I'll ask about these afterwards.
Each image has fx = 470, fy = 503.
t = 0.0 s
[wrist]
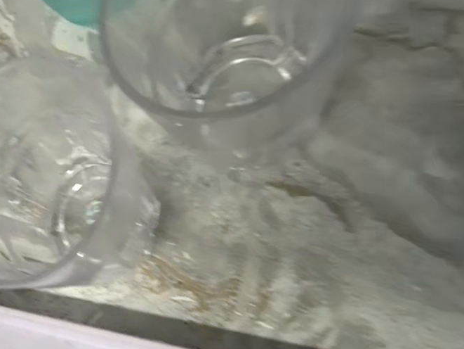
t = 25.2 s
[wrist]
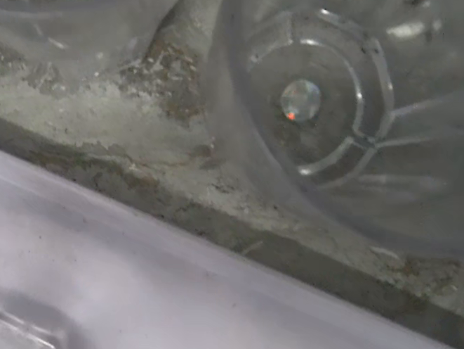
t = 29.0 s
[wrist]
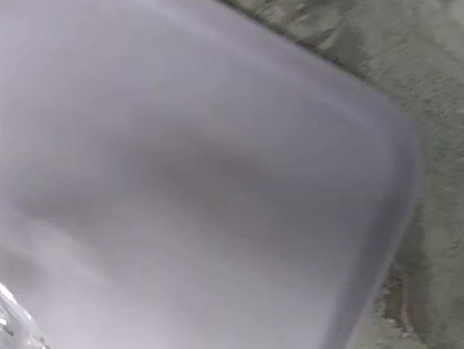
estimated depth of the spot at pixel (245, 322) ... 22 cm.
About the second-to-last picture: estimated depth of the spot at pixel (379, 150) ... 20 cm.
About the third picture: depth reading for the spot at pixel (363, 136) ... 24 cm.
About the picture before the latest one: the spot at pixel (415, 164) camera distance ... 20 cm.
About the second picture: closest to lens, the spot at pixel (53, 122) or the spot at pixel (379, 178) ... The spot at pixel (53, 122).
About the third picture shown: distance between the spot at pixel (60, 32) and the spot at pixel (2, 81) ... 3 cm.
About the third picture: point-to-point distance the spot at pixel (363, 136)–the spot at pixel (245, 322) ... 9 cm.
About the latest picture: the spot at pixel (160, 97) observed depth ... 20 cm.
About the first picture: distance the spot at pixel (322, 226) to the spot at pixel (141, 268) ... 8 cm.
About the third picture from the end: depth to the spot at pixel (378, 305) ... 22 cm.
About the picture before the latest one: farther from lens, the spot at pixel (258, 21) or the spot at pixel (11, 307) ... The spot at pixel (258, 21).
